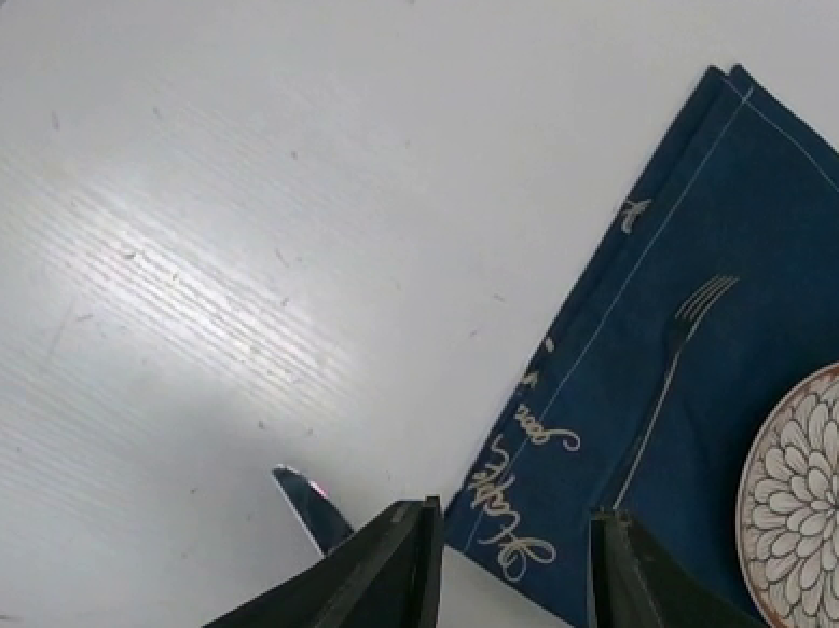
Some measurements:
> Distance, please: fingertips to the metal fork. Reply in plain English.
Something like 42.1 cm.
